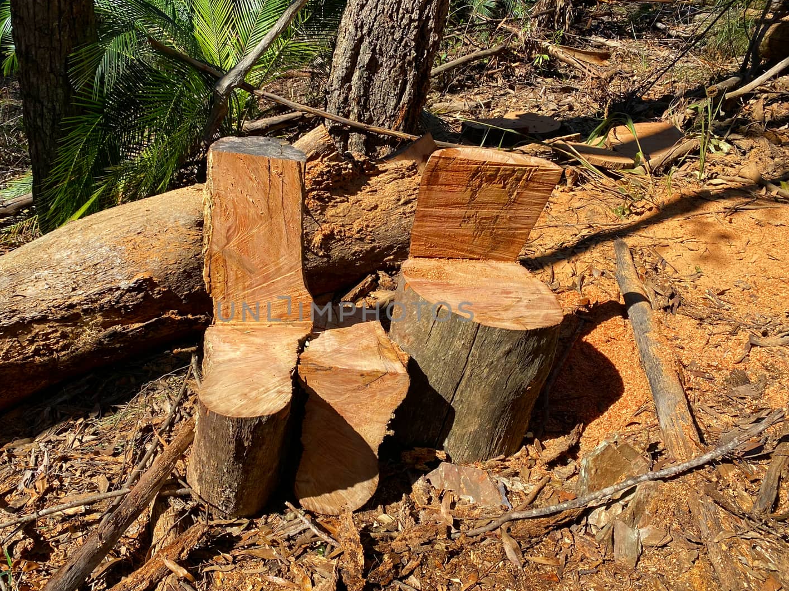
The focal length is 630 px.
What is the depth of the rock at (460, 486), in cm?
242.4
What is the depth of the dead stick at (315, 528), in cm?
220.1
